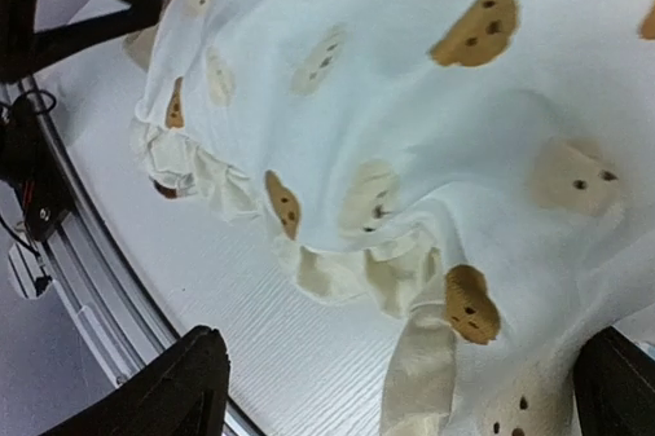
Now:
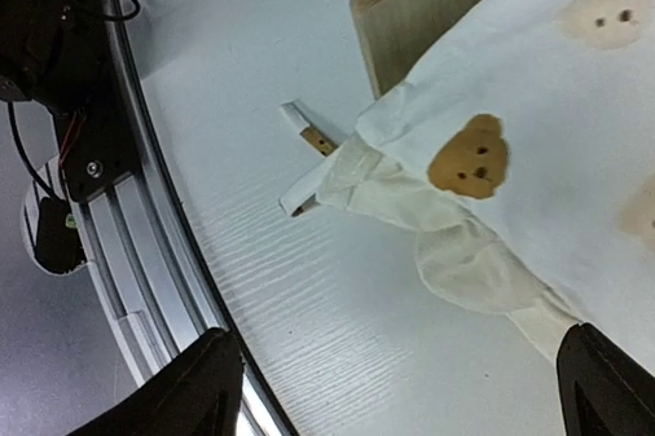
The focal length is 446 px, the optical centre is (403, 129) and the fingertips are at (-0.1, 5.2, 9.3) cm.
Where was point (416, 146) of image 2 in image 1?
[159, 111]
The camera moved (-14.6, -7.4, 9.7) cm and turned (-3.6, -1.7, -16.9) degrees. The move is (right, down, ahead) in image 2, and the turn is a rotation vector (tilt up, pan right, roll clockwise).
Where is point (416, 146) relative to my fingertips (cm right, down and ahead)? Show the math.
Match in image 1: (159, 111)
Lens distortion: too large to triangulate
Depth by eye ≈ 18.7 cm
Right of the camera = (x - centre x) × depth / focal length = (416 - 403) × 18.7 / 446 = 0.5 cm
Down from the camera = (y - centre y) × depth / focal length = (146 - 129) × 18.7 / 446 = 0.7 cm
From the fingertips = (right, down, depth) - fingertips = (0.5, 0.7, 18.7) - (-0.1, 5.2, 9.3) = (0.6, -4.5, 9.4) cm
Would closing now pinch that exact spot? no
